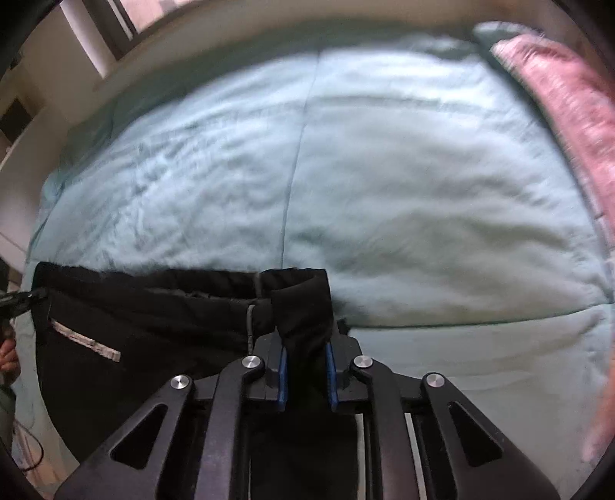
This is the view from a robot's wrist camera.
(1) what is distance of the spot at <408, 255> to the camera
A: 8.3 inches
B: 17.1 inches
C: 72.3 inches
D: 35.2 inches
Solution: A
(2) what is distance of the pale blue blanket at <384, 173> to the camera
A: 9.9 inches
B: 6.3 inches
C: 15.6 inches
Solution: A
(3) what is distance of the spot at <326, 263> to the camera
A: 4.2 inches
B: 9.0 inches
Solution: B
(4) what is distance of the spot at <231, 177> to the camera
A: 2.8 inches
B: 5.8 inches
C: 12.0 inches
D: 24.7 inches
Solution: C
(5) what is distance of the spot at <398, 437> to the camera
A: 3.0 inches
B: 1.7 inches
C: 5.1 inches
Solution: B
